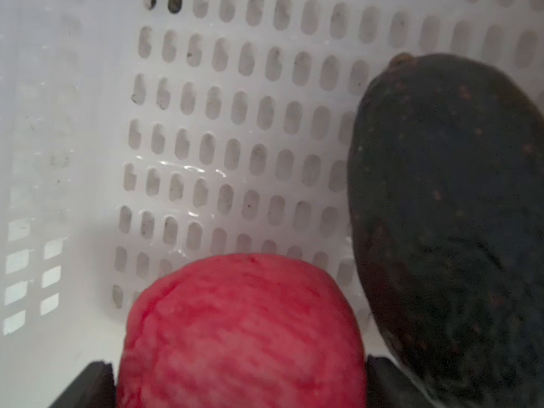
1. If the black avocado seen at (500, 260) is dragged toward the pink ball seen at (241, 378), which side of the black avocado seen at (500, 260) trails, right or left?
Right.
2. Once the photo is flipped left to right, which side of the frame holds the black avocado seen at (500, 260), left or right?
Left.
